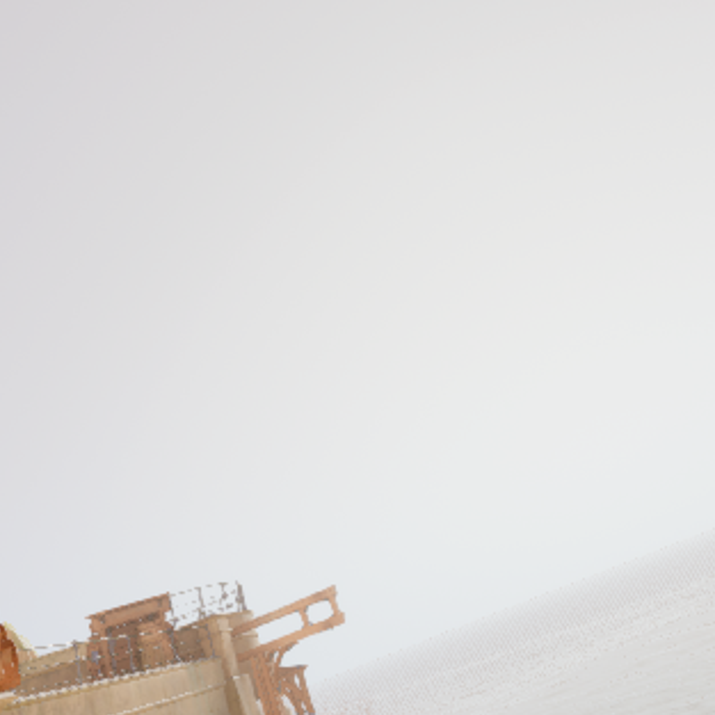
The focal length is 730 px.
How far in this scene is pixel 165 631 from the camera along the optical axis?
20.2 meters

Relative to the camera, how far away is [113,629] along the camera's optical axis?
21.8 meters

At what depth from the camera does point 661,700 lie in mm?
43988

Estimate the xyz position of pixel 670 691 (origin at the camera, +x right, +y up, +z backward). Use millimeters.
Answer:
(17310, -18194, -45572)

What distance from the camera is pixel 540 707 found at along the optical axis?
5887 centimetres

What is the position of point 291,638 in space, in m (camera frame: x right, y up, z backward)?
(-2.12, -8.11, -23.08)

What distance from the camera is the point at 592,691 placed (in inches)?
2234

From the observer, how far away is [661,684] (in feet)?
160

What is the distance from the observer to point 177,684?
19647 millimetres

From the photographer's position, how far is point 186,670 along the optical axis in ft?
66.7

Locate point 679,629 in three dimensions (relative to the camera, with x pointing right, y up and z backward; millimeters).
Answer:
(29135, -24088, -73652)

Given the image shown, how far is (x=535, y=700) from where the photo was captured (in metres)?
63.5
